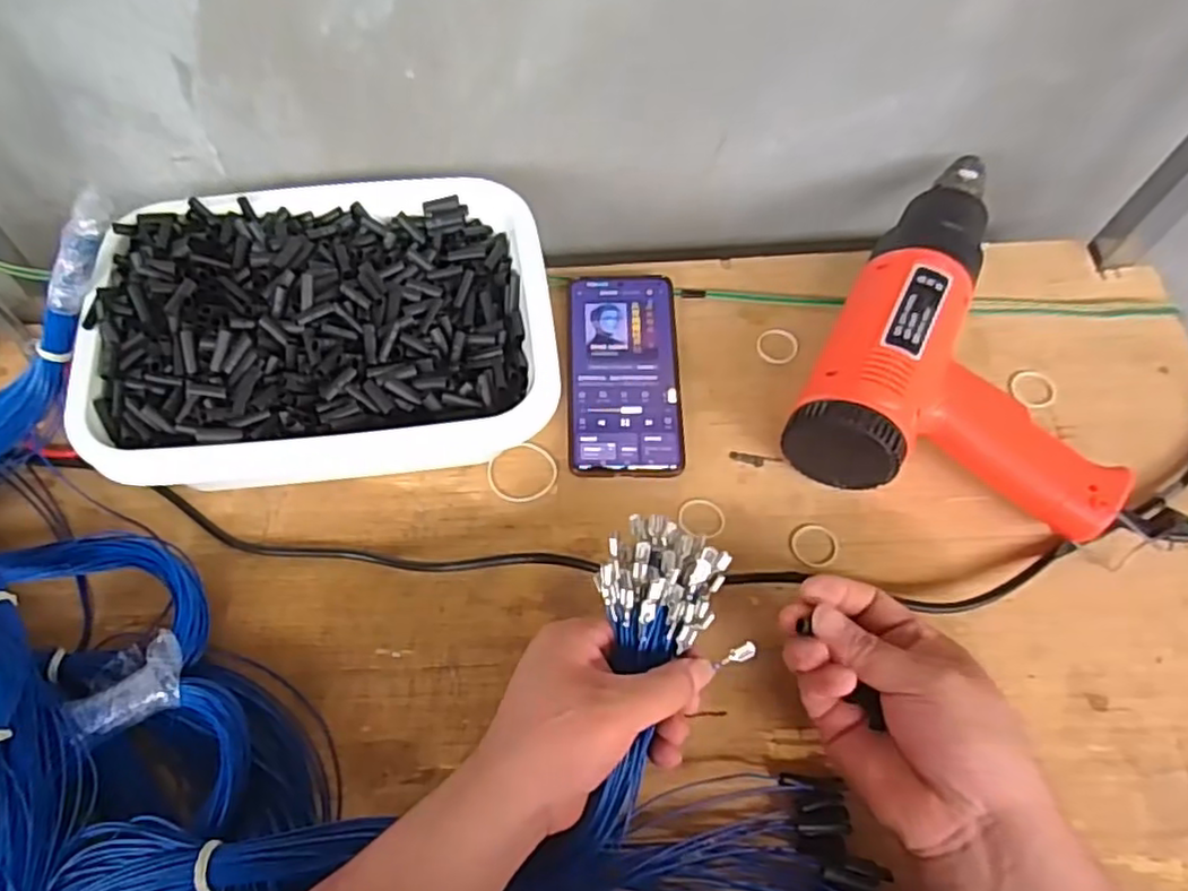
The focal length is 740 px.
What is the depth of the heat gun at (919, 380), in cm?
48.4
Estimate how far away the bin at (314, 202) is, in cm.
49.5
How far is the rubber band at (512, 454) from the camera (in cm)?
50.2
